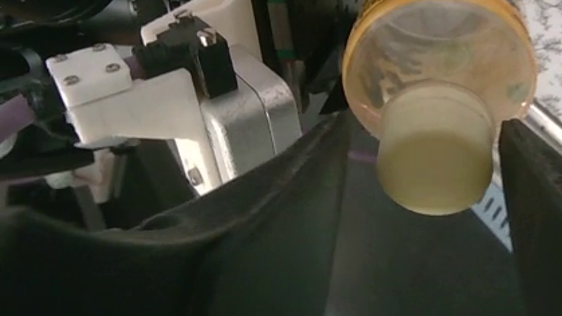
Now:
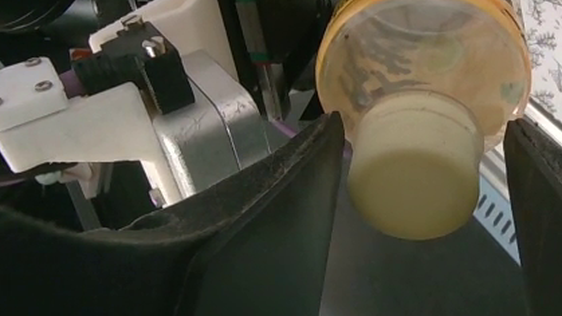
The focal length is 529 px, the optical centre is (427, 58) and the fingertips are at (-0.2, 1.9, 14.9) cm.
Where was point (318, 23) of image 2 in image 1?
[336, 26]
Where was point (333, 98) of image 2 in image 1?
[355, 92]
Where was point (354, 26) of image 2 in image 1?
[375, 28]
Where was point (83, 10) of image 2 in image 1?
[120, 7]
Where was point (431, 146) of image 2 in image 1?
[453, 128]
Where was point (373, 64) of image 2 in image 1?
[387, 65]
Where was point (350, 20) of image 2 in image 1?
[376, 21]
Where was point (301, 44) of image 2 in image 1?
[321, 45]
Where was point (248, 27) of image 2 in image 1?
[277, 26]
